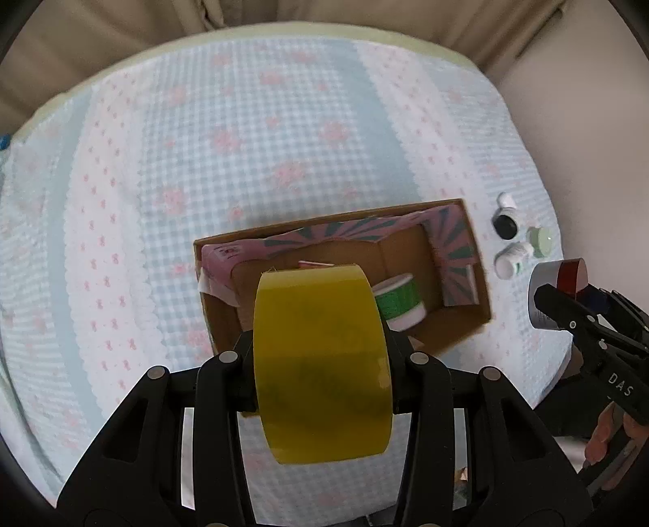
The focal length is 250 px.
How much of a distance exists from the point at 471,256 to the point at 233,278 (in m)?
0.31

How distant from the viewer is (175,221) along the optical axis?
0.968ft

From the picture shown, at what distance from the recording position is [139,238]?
27.9 centimetres

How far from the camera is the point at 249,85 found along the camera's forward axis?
356 mm

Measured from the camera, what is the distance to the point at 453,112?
0.45m

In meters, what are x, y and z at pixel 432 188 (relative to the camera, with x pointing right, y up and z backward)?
(0.184, 0.111, -0.386)

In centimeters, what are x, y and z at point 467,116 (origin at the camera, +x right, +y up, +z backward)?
(34.2, 32.6, -45.8)

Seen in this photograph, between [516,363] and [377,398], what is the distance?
0.51m

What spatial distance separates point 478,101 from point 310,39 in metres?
0.47

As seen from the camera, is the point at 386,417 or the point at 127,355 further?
the point at 127,355

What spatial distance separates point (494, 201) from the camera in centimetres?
41.8

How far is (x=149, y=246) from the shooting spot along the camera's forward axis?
0.28 meters

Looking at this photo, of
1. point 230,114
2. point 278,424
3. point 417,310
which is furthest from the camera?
point 230,114

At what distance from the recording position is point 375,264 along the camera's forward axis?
33.9 cm

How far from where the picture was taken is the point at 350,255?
33.3 centimetres

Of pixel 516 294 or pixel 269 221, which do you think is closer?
pixel 269 221

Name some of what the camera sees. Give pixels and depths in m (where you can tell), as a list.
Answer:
- tin (559, 283)
- yellow tape roll (320, 365): 0.070 m
- open cardboard box (466, 259): 0.301 m
- green-and-white jar (400, 302): 0.280 m

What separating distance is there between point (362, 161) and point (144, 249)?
34.7 centimetres
